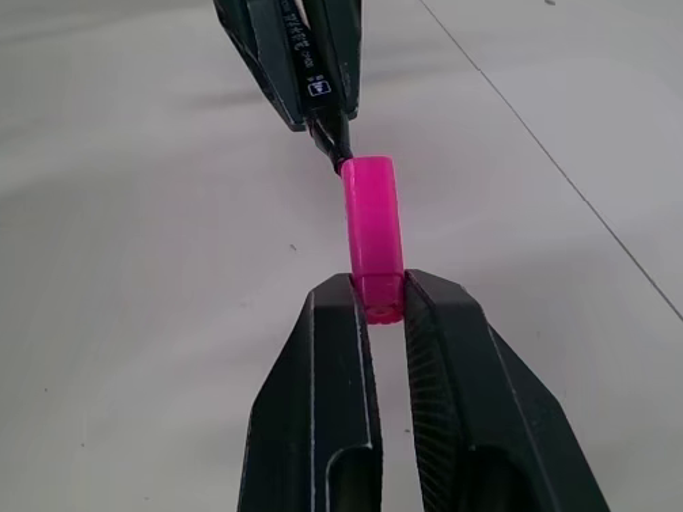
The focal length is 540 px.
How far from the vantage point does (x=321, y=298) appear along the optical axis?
83mm

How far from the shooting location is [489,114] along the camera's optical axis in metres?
0.28

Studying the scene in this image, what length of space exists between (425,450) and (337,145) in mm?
89

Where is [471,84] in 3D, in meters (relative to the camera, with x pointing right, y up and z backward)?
(0.068, 0.090, -0.290)

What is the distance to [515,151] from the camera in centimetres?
26.8

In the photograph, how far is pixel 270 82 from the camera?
13.6 cm

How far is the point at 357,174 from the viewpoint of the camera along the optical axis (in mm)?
106

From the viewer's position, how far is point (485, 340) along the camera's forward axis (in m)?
0.07

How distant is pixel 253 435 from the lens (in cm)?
6.2

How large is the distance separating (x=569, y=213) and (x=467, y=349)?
20.2 cm

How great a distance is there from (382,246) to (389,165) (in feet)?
0.06

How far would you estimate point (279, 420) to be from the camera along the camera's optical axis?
0.207 ft

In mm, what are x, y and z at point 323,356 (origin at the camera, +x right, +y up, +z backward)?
(-2, -13, -70)

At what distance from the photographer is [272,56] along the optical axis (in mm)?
135

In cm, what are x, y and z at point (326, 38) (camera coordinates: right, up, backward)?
(-0.4, 5.6, -14.0)
